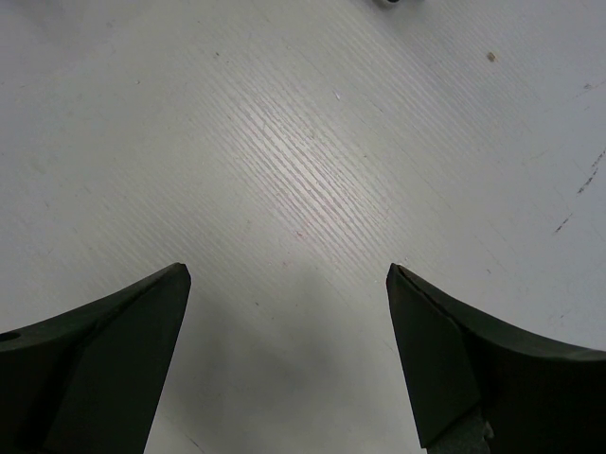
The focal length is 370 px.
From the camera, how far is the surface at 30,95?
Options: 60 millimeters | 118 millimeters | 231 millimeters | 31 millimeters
231 millimeters
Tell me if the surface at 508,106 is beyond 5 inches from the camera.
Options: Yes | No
Yes
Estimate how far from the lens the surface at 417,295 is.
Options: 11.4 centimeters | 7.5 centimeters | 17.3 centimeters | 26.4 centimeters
11.4 centimeters
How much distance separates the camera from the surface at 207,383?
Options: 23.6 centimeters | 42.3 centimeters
23.6 centimeters
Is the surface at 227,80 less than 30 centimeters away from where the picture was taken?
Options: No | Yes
Yes
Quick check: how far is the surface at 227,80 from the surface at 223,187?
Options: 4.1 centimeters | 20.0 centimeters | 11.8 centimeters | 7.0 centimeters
7.0 centimeters
